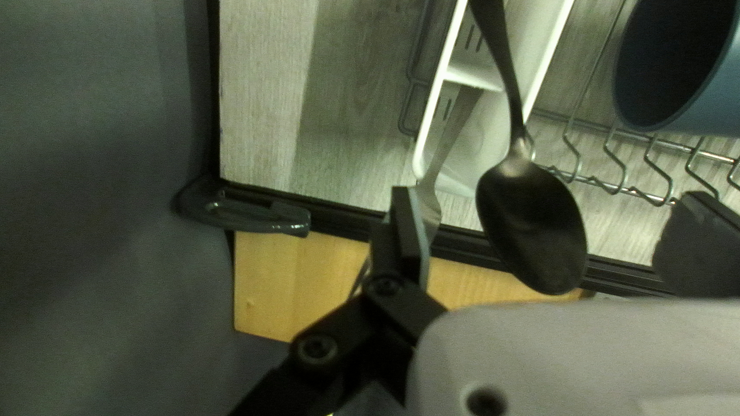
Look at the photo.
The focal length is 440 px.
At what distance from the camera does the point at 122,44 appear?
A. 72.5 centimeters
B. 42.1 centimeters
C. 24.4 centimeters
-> C
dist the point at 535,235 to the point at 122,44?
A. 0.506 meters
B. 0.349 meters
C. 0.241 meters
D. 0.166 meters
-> C
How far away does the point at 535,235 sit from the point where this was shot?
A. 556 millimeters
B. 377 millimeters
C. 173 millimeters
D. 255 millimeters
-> C
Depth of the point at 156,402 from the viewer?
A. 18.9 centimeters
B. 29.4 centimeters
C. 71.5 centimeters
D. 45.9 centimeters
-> B
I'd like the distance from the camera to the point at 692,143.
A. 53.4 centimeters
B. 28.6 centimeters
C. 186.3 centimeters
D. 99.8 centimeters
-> B
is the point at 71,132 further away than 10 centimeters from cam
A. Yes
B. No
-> A
